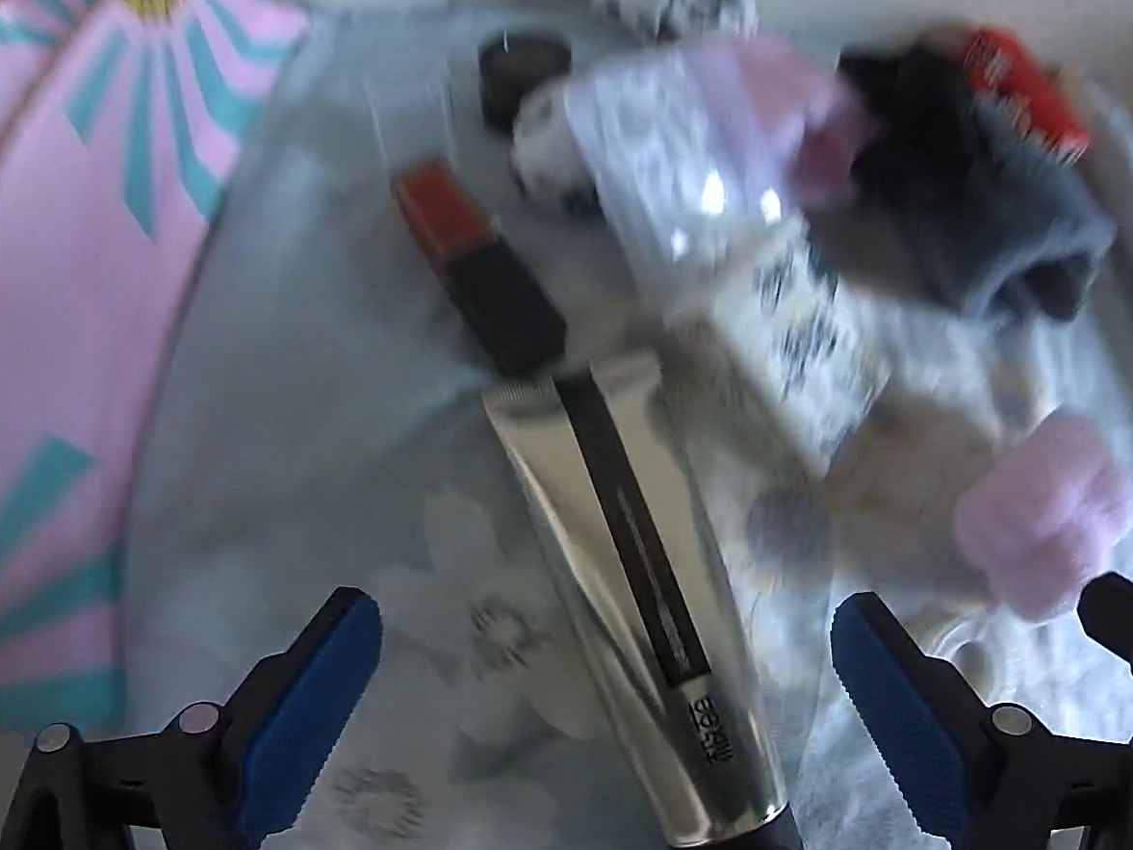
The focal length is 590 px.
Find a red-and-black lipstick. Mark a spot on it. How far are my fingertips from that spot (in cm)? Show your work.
Where the fingertips would meet: at (605, 604), depth ≈ 13.1 cm
Red-and-black lipstick: at (480, 270), depth ≈ 17.2 cm
Ahead = object depth - fingertip depth = 17.2 - 13.1 = 4.1 cm
Right of the fingertips ≈ -3.8 cm
Down from the fingertips ≈ -8.9 cm
Total distance = √(ahead² + right² + down²) = √(4.1² + (-3.8)² + (-8.9)²) = 10.5 cm
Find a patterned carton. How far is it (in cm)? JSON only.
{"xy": [803, 327], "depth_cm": 17.5}
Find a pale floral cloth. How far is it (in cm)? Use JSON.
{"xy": [321, 443], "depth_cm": 17.4}
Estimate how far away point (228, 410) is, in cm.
17.3
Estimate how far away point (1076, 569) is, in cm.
13.9
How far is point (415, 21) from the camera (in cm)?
23.6
